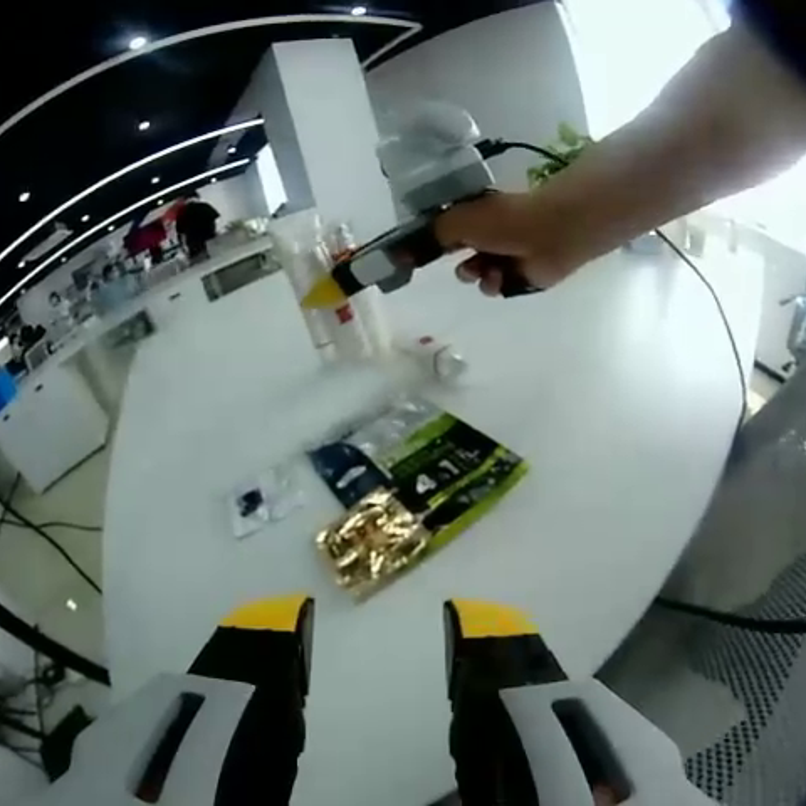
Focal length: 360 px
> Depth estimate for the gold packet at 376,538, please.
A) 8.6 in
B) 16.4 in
A
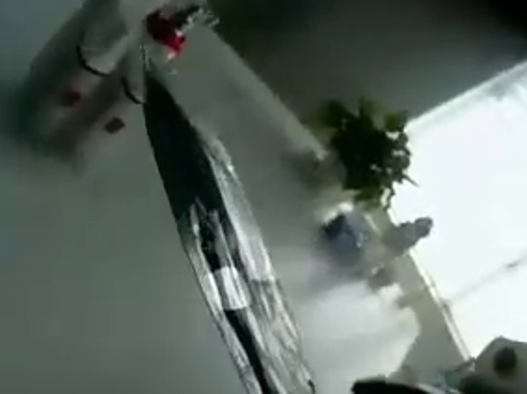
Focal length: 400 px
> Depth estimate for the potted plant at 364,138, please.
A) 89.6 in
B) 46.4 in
B
